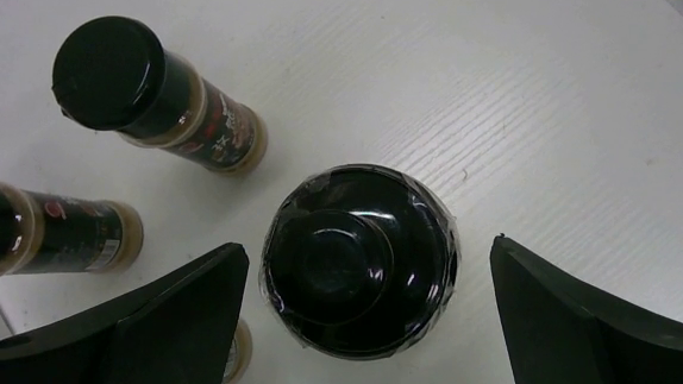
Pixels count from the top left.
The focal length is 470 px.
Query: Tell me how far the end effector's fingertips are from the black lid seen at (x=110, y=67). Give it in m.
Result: 0.108 metres
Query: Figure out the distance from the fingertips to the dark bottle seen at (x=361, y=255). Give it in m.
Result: 0.049 metres
